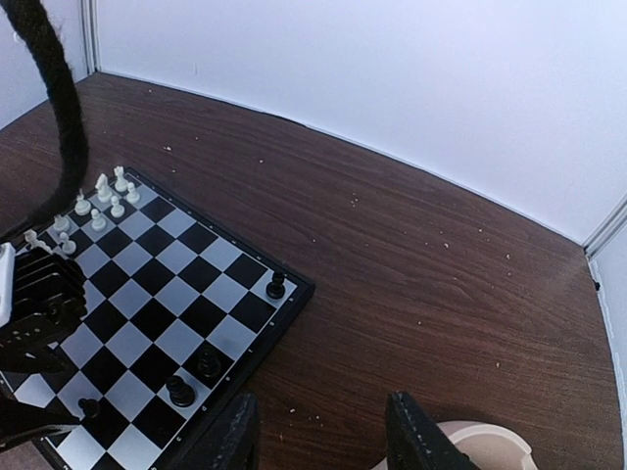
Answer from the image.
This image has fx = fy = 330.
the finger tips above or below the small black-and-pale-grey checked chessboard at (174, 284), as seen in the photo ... Below
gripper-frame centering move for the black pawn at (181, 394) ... Left by 101 mm / down by 103 mm
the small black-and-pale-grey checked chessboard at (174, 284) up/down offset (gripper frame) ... Down by 70 mm
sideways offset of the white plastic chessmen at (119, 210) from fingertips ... Left by 220 mm
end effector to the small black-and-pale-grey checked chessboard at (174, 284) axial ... 178 mm
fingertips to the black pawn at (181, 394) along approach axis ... 81 mm
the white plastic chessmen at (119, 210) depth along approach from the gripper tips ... 238 mm
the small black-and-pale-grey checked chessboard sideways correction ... Left by 134 mm
